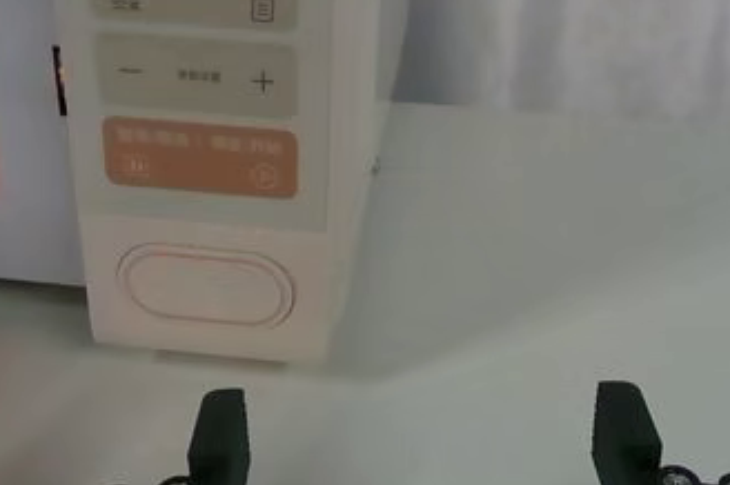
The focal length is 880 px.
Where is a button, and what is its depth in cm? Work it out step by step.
Position in the image: (181, 283)
Endpoints: (120, 277), (292, 295)
Size in the image = sqrt((292 - 120)^2 + (295 - 277)^2) = 173 px
True size: about 5.6 cm
Depth = focal length * true size / size in the image = 880 * 5.6 / 173 = 28.5 cm
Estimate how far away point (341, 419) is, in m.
0.289
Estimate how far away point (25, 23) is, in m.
0.248
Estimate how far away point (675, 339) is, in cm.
33.5
